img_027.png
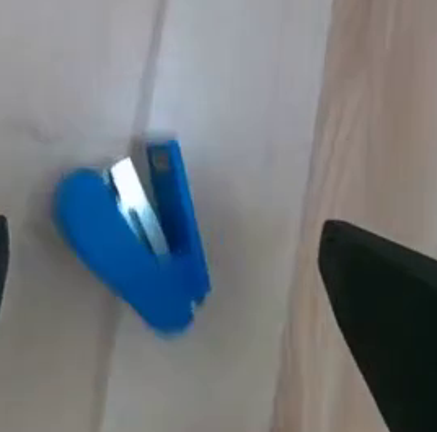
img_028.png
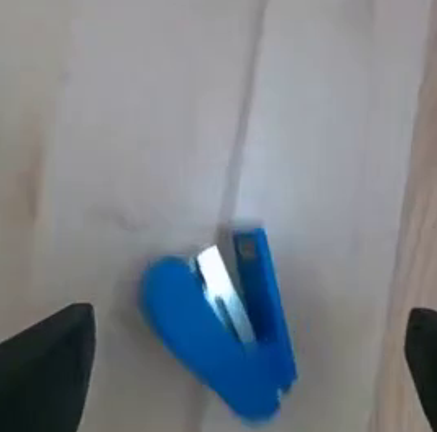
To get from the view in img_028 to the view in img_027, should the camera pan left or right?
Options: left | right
right
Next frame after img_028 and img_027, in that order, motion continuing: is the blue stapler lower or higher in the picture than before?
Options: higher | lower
higher
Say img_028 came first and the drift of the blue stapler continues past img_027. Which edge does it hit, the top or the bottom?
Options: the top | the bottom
the top
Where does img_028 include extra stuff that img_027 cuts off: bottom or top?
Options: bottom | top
top
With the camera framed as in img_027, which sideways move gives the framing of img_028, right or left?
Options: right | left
left
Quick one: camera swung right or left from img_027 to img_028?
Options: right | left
left
